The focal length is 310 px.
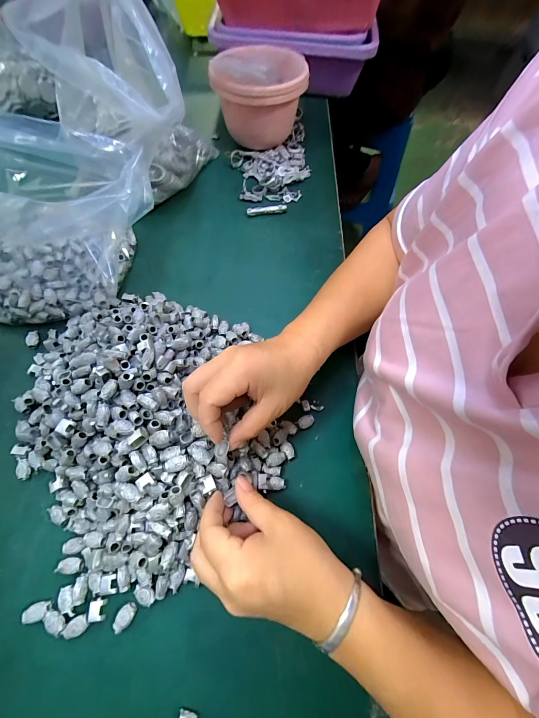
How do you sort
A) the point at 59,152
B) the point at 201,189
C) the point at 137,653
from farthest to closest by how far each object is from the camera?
the point at 201,189
the point at 59,152
the point at 137,653

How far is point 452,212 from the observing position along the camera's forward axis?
0.222 metres

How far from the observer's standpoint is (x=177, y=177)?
45.2cm

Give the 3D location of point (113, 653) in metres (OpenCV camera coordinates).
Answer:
(-0.124, 0.235, 0.247)

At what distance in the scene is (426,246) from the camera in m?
0.252

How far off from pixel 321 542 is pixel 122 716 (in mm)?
202

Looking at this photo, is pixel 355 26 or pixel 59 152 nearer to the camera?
pixel 59 152

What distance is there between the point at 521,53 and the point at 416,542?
228.5 centimetres

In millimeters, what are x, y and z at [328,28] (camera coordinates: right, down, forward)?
(91, -513, 481)

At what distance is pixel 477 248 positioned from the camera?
0.186 meters

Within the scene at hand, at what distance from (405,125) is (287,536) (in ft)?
3.966

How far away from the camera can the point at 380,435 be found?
0.249m

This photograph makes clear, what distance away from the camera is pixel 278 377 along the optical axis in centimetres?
25.0

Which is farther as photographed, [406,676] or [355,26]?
[355,26]

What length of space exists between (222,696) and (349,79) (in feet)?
2.746

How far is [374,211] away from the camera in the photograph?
48.60 inches

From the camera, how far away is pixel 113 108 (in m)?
0.339

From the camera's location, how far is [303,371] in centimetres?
26.9

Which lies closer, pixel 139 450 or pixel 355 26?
pixel 139 450

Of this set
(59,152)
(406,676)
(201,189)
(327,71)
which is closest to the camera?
(406,676)

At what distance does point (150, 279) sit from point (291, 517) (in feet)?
1.095

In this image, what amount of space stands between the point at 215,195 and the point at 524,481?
0.491 m

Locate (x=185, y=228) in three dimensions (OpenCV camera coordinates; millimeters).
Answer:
(-120, -187, 442)
